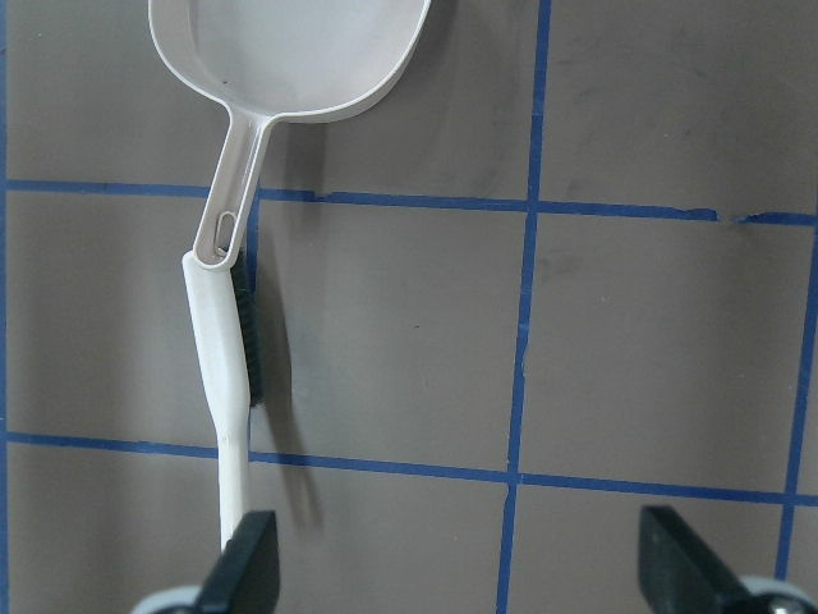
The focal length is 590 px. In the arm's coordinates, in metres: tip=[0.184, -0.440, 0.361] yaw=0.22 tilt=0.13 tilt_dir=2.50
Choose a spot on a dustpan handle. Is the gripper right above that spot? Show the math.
Dustpan handle: at (223, 224)
Going straight down, the gripper lands at: (461, 365)
Error right in the image ≈ -0.179 m
Error up in the image ≈ 0.121 m
Image right, in the arm's axes = (cos(yaw), sin(yaw)) = (cos(0.22), sin(0.22)) = (0.976, 0.218)
Image up, in the arm's axes = (-sin(yaw), cos(yaw)) = (-0.218, 0.976)
Move = error right · image right + error up · image up = -0.179 · (0.976, 0.218) + 0.121 · (-0.218, 0.976) = (-0.201, 0.079) m
Target = tip + move = (0.184, -0.440) + (-0.201, 0.079) = (-0.017, -0.361) m
Length of the move = √((-0.201)² + 0.079²) = 0.216 m
Lined up (within 0.02 m)? 0.216 ≥ 0.02, so no
